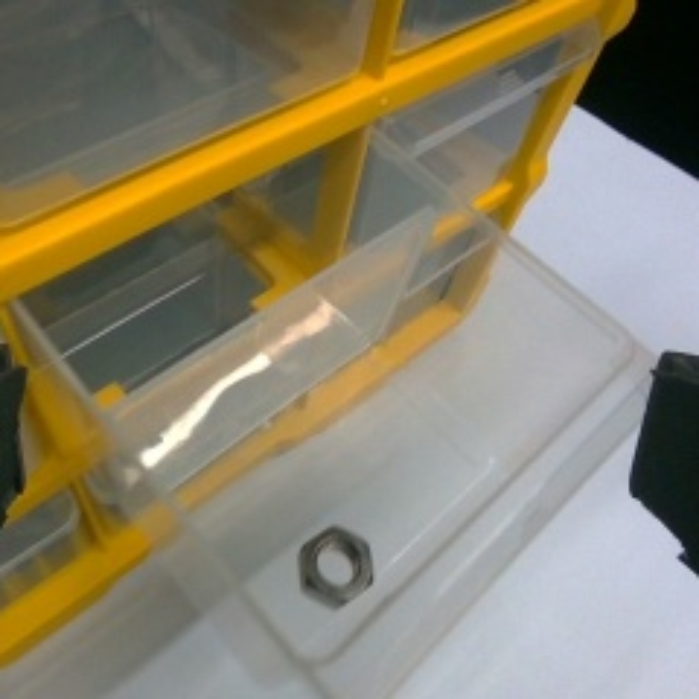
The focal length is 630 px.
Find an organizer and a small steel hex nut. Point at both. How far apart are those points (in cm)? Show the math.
Organizer: at (176, 193), depth ≈ 15.5 cm
Small steel hex nut: at (324, 589), depth ≈ 18.5 cm
Offset in the image plane ≈ 11.5 cm
Depth offset = 18.5 - 15.5 = 3.0 cm
Straight-line distance = √(offset in the image plane² + depth offset²) = √(11.5² + 3.0²) = 11.9 cm
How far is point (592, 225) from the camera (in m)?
0.466
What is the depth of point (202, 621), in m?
0.294
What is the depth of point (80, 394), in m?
0.133
